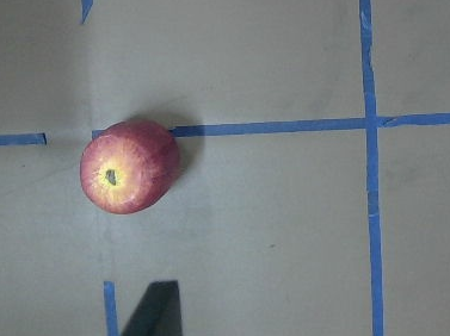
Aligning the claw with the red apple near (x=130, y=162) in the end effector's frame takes 14.8 centimetres left and 2.9 centimetres down.
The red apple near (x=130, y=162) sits 31.0 centimetres from the gripper's fingertips.
